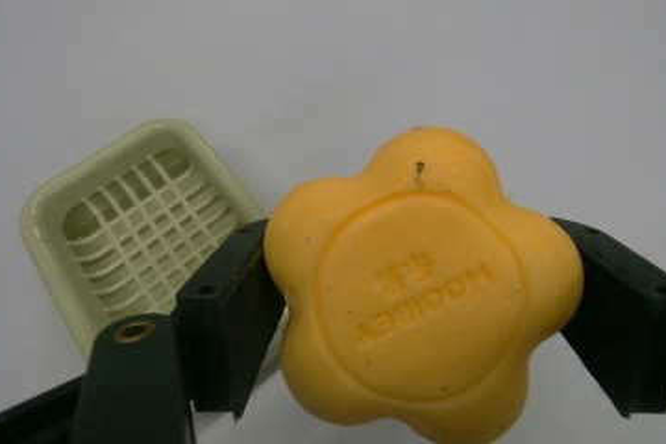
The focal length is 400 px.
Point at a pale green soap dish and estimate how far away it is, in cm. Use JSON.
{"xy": [128, 219], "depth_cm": 18.9}
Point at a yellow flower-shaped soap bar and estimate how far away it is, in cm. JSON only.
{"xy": [428, 274], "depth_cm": 6.8}
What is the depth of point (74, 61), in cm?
25.2
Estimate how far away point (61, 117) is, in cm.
23.4
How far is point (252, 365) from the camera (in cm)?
7.8
